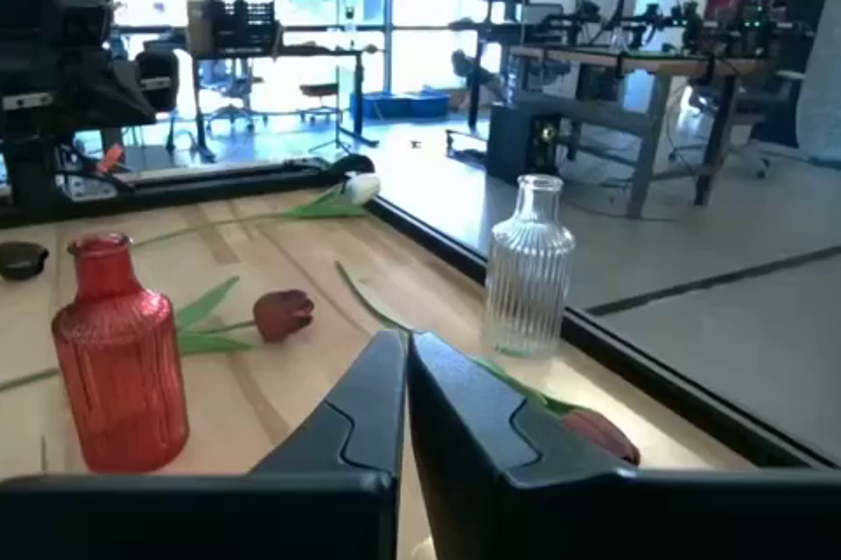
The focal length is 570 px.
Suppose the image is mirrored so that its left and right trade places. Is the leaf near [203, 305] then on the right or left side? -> right
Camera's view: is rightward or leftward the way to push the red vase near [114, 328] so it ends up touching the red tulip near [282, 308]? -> rightward
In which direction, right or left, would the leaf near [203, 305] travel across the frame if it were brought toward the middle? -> right
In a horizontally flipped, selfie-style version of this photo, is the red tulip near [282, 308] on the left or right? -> right
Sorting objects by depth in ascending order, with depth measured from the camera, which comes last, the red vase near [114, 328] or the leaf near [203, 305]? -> the leaf
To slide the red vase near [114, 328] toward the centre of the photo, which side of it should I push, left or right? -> left
